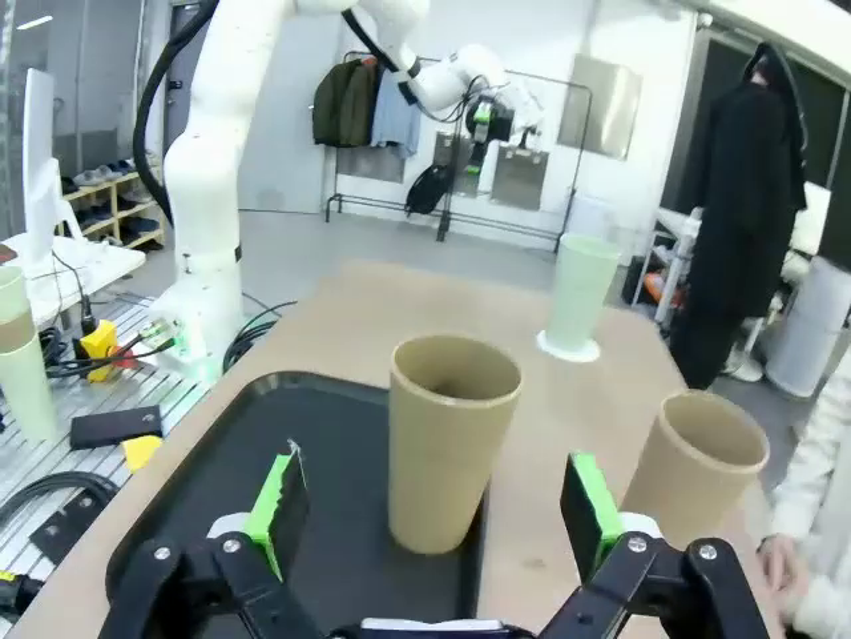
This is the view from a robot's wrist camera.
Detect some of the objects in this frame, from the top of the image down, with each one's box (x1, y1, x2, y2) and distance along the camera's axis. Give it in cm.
dark green jacket: [312, 61, 379, 148]; 347.6 cm
white computer monitor: [21, 69, 82, 272]; 70.2 cm
light blue shirt: [371, 71, 422, 158]; 366.4 cm
black coat: [687, 83, 798, 317]; 168.6 cm
black backpack: [406, 165, 452, 216]; 389.9 cm
wooden shoe rack: [64, 172, 168, 249]; 245.3 cm
light green cup: [539, 233, 620, 362]; 60.8 cm
light green cup: [0, 266, 62, 442]; 48.7 cm
white coaster: [537, 330, 601, 363]; 68.7 cm
tan cup: [388, 335, 521, 554]; 26.7 cm
black tray: [106, 373, 484, 632]; 32.7 cm
tan cup: [621, 391, 770, 550]; 31.4 cm

